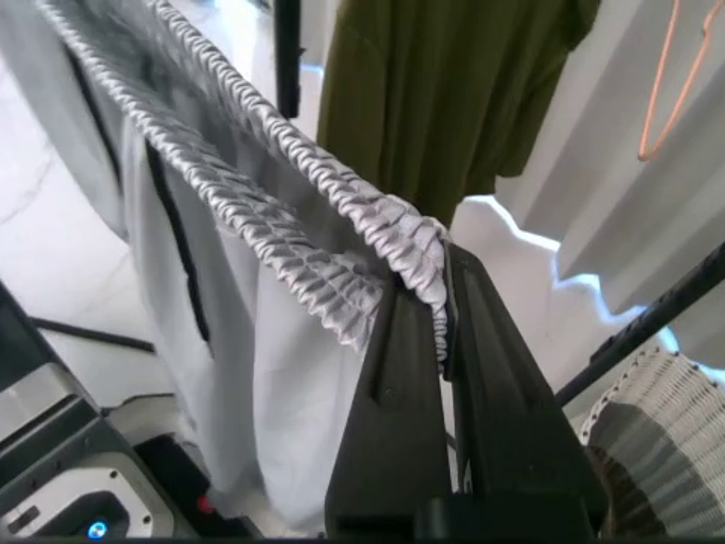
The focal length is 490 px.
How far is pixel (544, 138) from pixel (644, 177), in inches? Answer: 10.6in
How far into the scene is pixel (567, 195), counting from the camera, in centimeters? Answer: 127.6cm
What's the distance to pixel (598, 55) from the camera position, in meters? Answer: 1.019m
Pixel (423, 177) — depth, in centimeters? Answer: 72.7cm
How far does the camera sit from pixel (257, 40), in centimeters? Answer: 184.2cm
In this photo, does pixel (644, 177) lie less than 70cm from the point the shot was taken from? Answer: No
